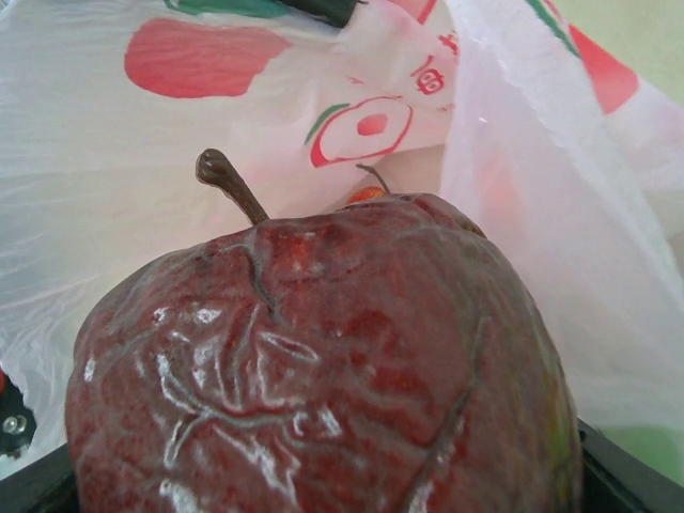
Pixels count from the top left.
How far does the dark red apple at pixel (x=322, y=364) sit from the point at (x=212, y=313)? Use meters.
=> approx. 0.020 meters
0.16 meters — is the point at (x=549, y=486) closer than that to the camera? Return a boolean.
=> true
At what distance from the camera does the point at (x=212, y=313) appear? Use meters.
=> approx. 0.066 meters
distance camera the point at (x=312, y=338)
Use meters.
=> approx. 0.062 meters
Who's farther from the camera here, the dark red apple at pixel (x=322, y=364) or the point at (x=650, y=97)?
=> the point at (x=650, y=97)
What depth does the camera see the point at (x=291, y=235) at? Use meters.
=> approx. 0.075 meters
